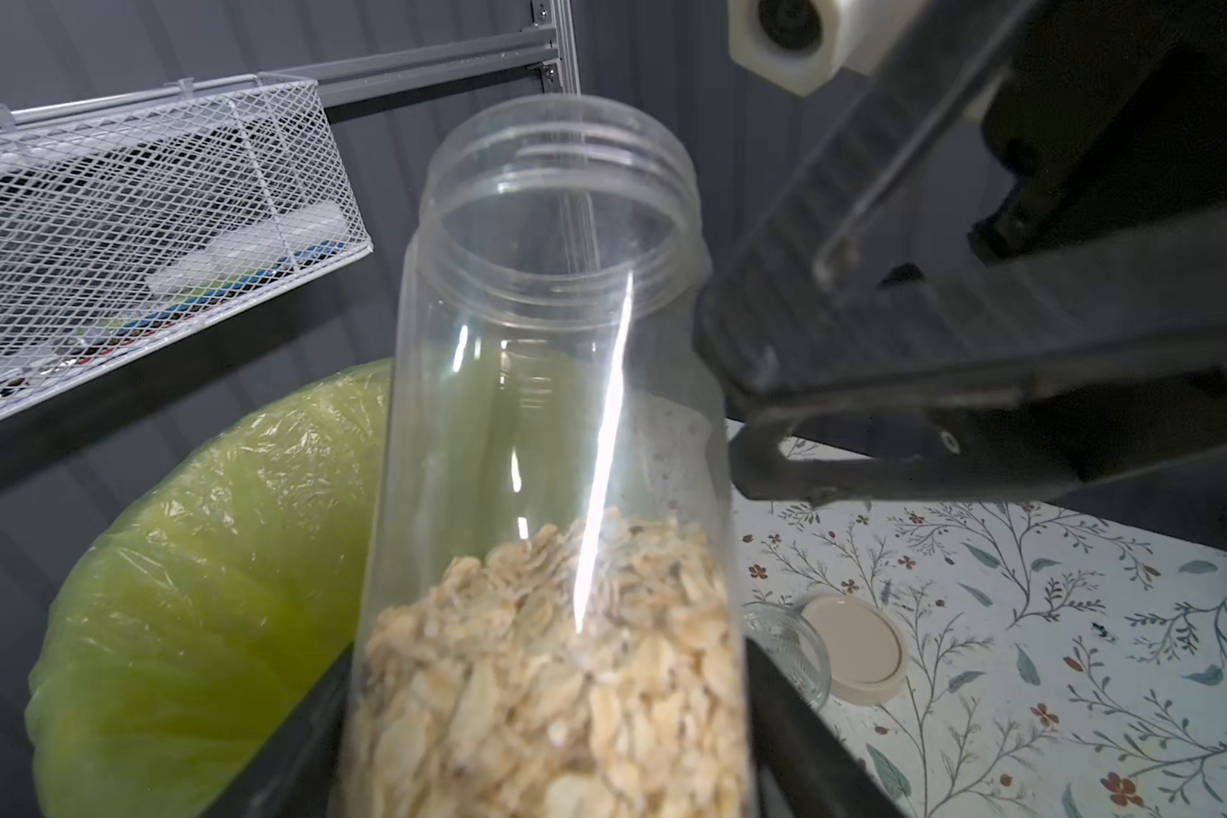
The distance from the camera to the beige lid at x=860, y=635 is 42.7 centimetres.
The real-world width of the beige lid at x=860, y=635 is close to 6.2 centimetres.
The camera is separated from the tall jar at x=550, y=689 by 6.4 centimetres.
